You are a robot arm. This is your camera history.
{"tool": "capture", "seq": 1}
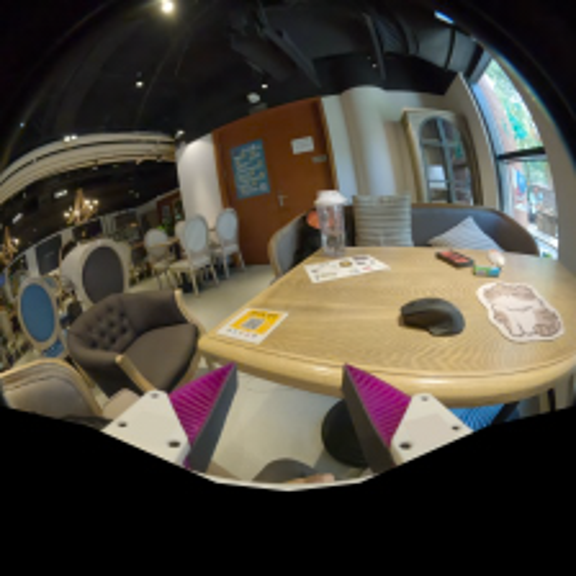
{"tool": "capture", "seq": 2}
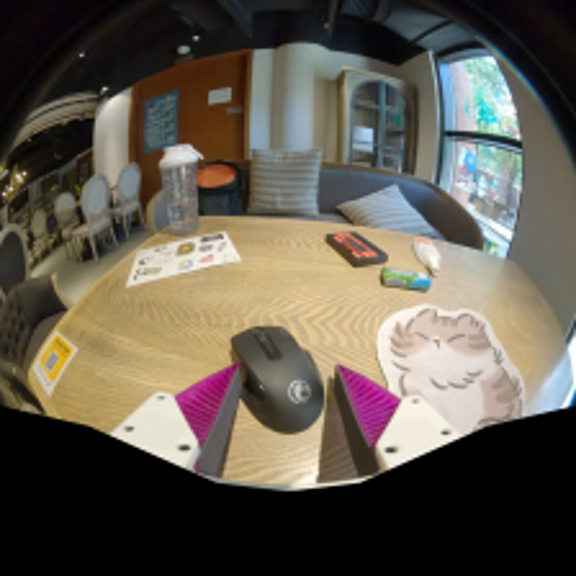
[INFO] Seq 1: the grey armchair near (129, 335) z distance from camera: 0.959 m
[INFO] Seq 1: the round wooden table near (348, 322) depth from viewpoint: 0.368 m
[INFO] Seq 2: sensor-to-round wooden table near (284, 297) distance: 0.313 m
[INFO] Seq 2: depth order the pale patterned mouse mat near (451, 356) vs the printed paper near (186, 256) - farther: the printed paper
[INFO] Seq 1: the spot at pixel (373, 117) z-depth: 2.014 m
